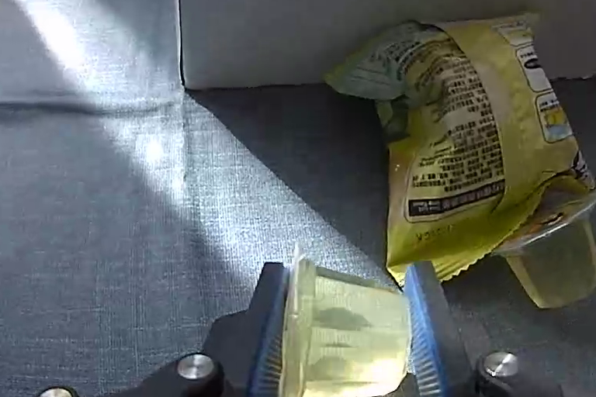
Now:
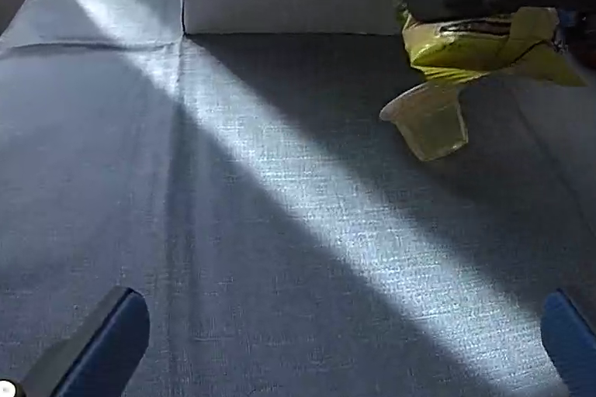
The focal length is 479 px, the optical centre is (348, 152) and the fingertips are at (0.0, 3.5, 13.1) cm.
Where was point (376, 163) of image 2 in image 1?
[485, 313]
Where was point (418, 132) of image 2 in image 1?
[536, 269]
